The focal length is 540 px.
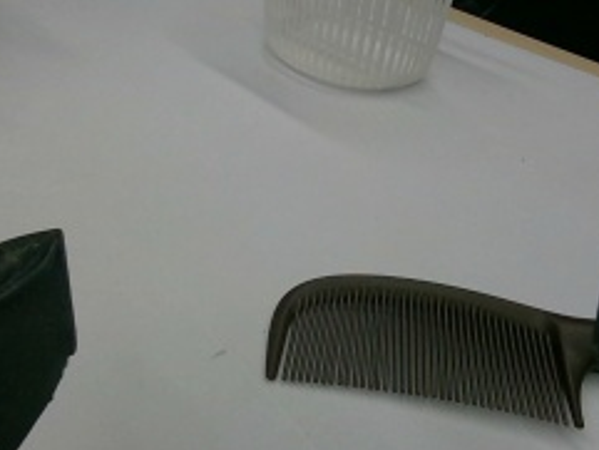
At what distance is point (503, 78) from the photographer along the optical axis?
0.398 metres

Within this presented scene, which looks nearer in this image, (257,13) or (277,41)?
(277,41)

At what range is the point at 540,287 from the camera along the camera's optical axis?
23.3 cm

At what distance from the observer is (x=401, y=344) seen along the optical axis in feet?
0.634

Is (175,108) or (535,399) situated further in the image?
(175,108)

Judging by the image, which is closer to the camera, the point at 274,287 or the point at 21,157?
the point at 274,287

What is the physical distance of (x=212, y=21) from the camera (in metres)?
0.433

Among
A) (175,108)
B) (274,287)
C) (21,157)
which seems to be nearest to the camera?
(274,287)

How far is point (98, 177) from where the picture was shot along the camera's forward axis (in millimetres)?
261

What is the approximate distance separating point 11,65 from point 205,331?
25.4cm

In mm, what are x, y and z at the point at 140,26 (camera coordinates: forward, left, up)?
(413, 124, 155)

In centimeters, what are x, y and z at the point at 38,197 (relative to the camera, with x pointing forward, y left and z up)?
(24.6, 12.1, 1.3)

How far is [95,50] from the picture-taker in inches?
14.65

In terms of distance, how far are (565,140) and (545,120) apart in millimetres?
25

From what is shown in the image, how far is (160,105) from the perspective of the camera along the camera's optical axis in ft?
1.057

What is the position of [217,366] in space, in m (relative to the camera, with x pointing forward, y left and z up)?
(0.186, 0.028, -0.049)

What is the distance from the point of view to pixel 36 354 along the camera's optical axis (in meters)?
0.072

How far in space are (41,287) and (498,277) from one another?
0.204 metres

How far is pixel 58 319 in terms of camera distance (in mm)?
77

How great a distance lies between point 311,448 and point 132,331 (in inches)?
2.97

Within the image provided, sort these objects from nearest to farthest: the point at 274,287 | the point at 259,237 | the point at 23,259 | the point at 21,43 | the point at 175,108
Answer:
1. the point at 23,259
2. the point at 274,287
3. the point at 259,237
4. the point at 175,108
5. the point at 21,43

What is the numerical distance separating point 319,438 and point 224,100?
22.4 centimetres

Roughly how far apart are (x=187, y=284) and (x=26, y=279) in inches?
5.76
